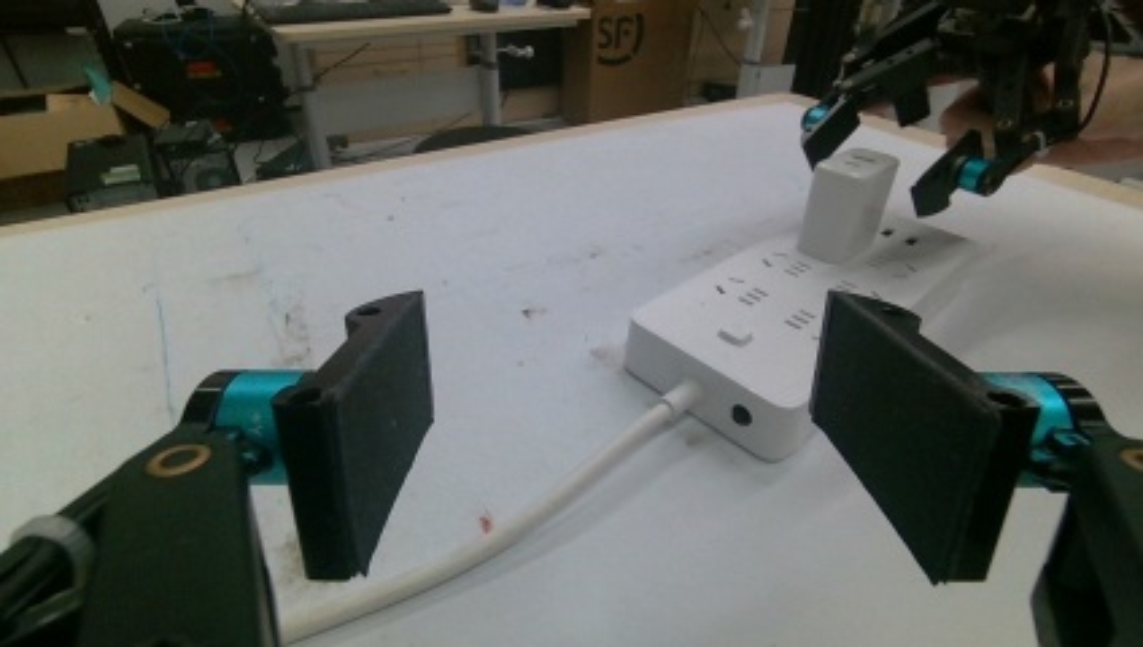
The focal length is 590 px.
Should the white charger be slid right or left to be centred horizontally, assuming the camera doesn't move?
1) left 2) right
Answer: 1
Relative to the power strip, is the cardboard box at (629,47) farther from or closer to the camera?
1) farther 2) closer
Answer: 1
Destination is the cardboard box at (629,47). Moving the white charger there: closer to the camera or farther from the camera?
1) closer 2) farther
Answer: 2
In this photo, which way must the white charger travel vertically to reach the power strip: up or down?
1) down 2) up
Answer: 1
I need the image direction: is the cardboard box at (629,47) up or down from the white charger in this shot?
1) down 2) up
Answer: 2
